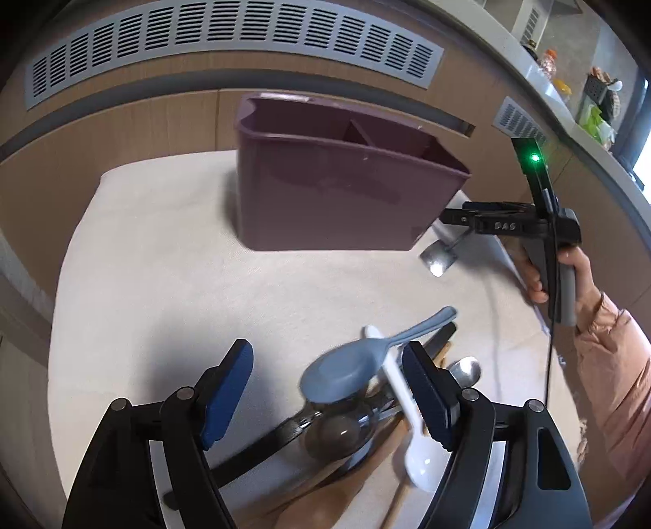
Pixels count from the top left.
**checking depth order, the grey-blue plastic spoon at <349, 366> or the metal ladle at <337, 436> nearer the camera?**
the metal ladle

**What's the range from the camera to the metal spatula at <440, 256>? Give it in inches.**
~10.2 inches

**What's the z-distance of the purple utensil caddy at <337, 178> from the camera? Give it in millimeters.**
~152 millimeters

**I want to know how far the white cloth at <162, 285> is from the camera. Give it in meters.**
~0.163 meters

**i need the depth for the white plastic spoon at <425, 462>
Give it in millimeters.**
~129 millimeters

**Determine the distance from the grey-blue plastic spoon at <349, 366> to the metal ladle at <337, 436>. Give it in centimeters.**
~4.6 centimeters

